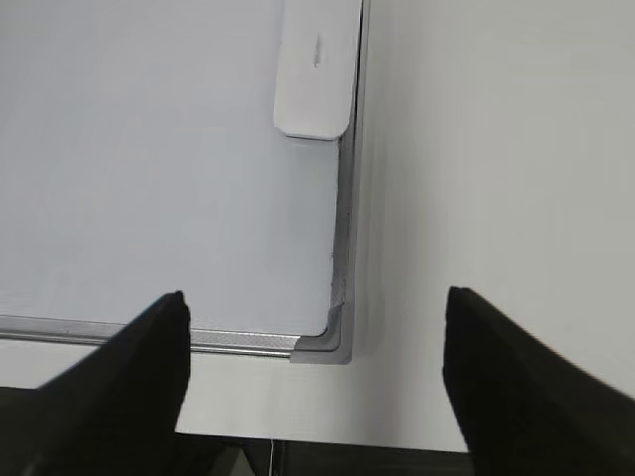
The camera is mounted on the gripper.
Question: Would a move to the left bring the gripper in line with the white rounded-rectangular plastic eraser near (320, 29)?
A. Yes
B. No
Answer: B.

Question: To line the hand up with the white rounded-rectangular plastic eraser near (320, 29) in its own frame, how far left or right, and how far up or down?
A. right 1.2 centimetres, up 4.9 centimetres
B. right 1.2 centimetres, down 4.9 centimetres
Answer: A.

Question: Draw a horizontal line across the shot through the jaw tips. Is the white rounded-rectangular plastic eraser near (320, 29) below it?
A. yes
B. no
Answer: B.

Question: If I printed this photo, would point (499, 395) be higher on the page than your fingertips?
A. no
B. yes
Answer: A.

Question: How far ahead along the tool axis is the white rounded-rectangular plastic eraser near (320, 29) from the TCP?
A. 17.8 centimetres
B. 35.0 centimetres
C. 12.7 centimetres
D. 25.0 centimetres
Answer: B.

